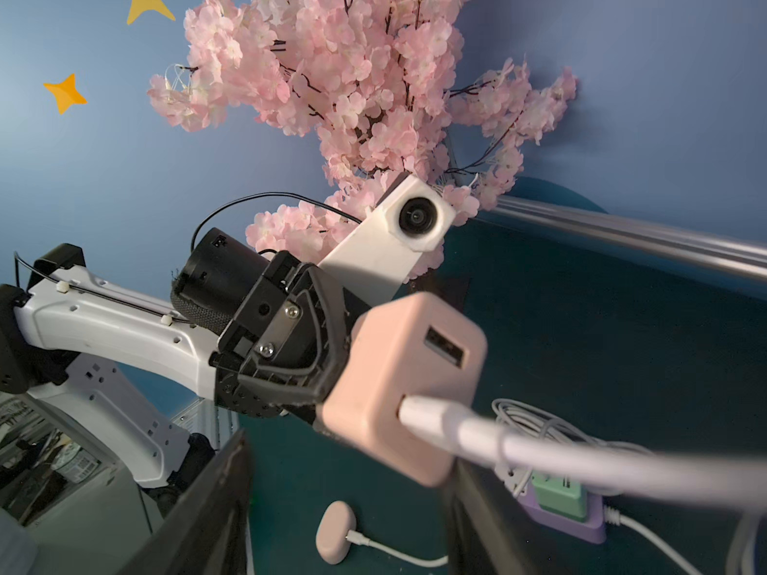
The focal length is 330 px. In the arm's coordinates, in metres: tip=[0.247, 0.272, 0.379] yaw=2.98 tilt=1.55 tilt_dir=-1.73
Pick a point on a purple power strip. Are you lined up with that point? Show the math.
Purple power strip: pixel (589, 531)
Where the gripper would land if lowered vertically: (341, 451)
Offset right in the image ~ 0.110 m
Offset up in the image ~ 0.109 m, after correcting for the viewing angle (in raw pixels, the point is below the landing spot)
Image right, in the arm's axes = (cos(yaw), sin(yaw)) = (cos(2.98), sin(2.98)) = (-0.987, 0.161)
Image up, in the arm's axes = (-sin(yaw), cos(yaw)) = (-0.161, -0.987)
Move = offset right * image right + offset up * image up = 0.110 * (-0.987, 0.161) + 0.109 * (-0.161, -0.987) = (-0.126, -0.090) m
Target = tip + move = (0.247, 0.272) + (-0.126, -0.090) = (0.121, 0.182) m
Length of the move = sqrt((-0.126)**2 + (-0.090)**2) = 0.155 m
Lined up (within 0.02 m)? 0.155 >= 0.02, so no
